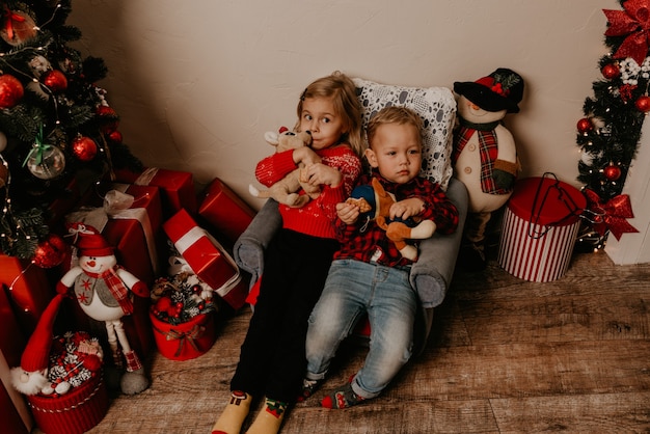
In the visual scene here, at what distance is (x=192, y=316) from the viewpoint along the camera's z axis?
82.7 inches

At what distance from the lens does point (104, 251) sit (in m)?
1.88

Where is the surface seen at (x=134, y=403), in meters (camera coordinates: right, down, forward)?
(-0.64, 0.62, 2.01)

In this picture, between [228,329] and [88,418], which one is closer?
[88,418]

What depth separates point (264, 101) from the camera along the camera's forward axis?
7.66 ft

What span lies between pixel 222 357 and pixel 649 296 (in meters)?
1.68

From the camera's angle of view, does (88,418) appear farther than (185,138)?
No

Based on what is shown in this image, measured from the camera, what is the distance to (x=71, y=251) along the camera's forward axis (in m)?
1.92

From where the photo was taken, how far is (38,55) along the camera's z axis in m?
1.62

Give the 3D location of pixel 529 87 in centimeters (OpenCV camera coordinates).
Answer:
(79, -50, 234)

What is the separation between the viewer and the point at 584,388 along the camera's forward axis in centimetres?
202

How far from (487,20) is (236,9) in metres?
0.90

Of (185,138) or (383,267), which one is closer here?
(383,267)

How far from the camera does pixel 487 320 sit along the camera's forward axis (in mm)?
2305

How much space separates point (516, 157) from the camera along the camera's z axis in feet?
7.57

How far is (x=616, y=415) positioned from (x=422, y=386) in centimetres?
61

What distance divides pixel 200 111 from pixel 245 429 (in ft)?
3.92

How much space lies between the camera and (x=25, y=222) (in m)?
1.66

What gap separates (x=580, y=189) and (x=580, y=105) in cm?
38

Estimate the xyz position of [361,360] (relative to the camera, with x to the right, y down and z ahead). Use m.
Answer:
(0.13, 0.51, 2.16)

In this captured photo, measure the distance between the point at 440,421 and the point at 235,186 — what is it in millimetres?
1248
